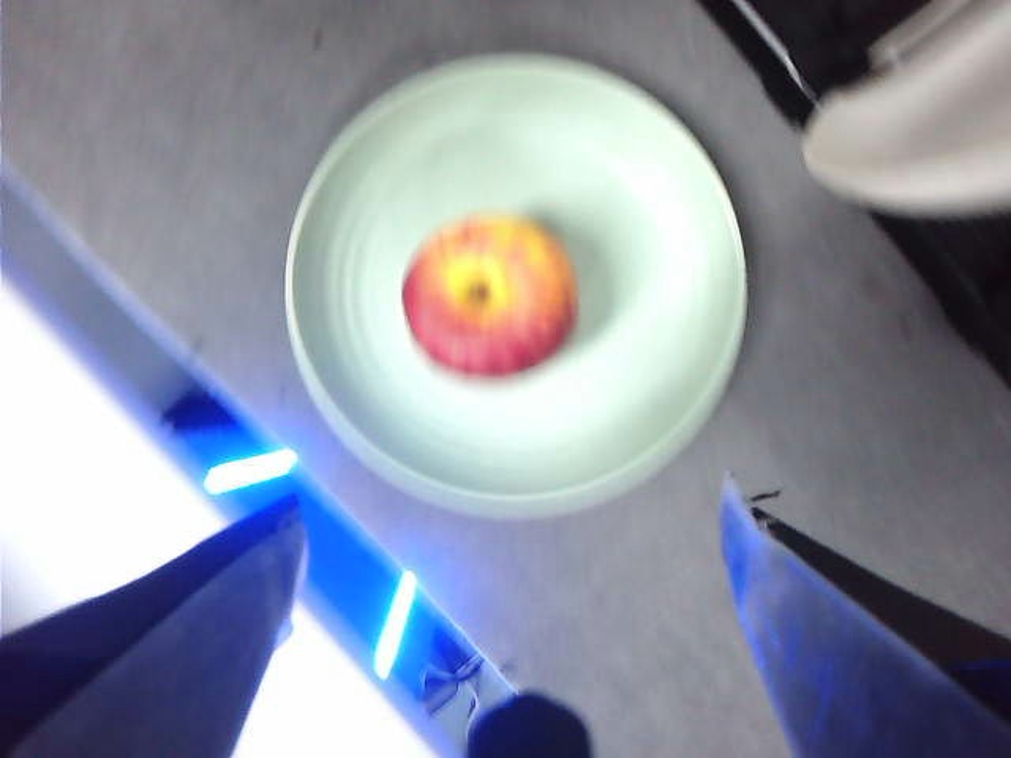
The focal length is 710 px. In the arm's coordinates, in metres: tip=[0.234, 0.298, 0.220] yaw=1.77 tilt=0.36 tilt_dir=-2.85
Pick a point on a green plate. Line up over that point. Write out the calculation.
Green plate: pixel (553, 141)
Going straight down, the gripper lands at: (528, 428)
Offset right in the image ≈ 0.009 m
Offset up in the image ≈ 0.131 m
Image right, in the arm's axes = (cos(yaw), sin(yaw)) = (cos(1.77), sin(1.77)) = (-0.198, 0.980)
Image up, in the arm's axes = (-sin(yaw), cos(yaw)) = (-0.980, -0.198)
Move = offset right × image right + offset up × image up = 0.009 × (-0.198, 0.980) + 0.131 × (-0.980, -0.198) = (-0.130, -0.017) m
Goal = tip + move = (0.234, 0.298) + (-0.130, -0.017) = (0.104, 0.281) m
Length of the move = √((-0.130)² + (-0.017)²) = 0.131 m
Lined up before the move (within 0.02 m)? 0.131 ≥ 0.02, so no
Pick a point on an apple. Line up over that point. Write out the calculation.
Apple: pixel (490, 285)
Going straight down, the gripper lands at: (528, 428)
Offset right in the image ≈ -0.015 m
Offset up in the image ≈ 0.059 m
Image right, in the arm's axes = (cos(yaw), sin(yaw)) = (cos(1.77), sin(1.77)) = (-0.198, 0.980)
Image up, in the arm's axes = (-sin(yaw), cos(yaw)) = (-0.980, -0.198)
Move = offset right × image right + offset up × image up = -0.015 × (-0.198, 0.980) + 0.059 × (-0.980, -0.198) = (-0.055, -0.026) m
Goal = tip + move = (0.234, 0.298) + (-0.055, -0.026) = (0.179, 0.272) m
Length of the move = √((-0.055)² + (-0.026)²) = 0.061 m
Lined up before the move (within 0.02 m)? 0.061 ≥ 0.02, so no
